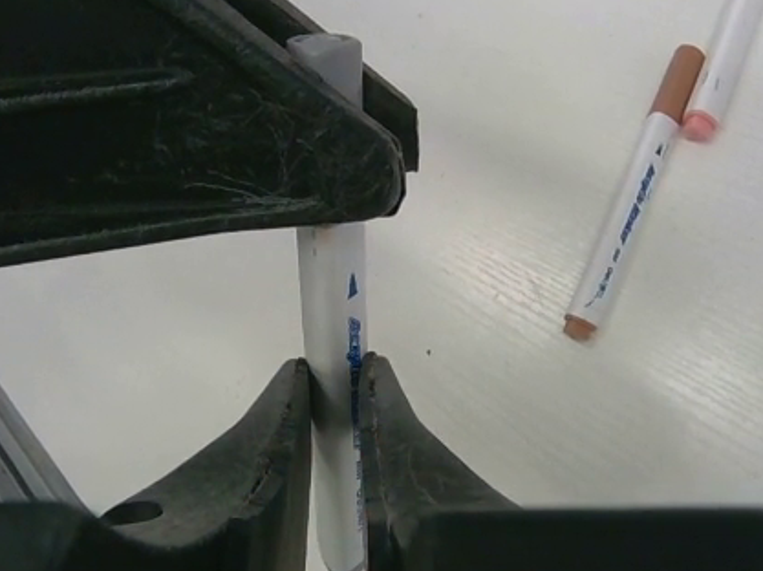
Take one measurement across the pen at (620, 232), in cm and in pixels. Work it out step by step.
True span ≈ 12.1 cm
Edges: (577, 339), (697, 47)
Apparent span = √((697 - 577)² + (339 - 47)²) = 316 px
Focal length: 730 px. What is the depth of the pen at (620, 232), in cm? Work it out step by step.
Depth = focal length · true span / apparent span = 730 · 12.1 / 316 = 28.0 cm
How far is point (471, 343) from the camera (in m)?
0.298
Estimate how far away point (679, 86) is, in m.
0.275
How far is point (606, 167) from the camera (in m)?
0.288
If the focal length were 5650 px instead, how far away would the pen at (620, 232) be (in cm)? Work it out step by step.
Depth = focal length · true span / apparent span = 5650 · 12.1 / 316 = 216.3 cm
